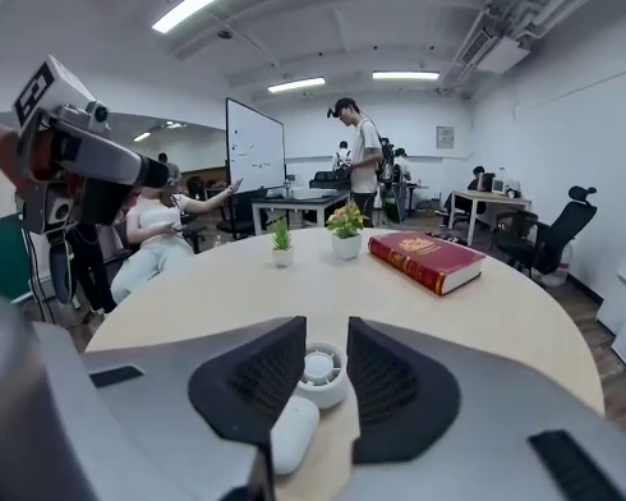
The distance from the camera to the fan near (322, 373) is 7.7 inches.
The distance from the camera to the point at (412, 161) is 159.8 inches.
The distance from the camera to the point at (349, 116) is 60.6 inches.
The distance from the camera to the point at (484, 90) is 89.3 inches.
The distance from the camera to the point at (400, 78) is 117.9 inches.
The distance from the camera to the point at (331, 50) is 99.9 inches.
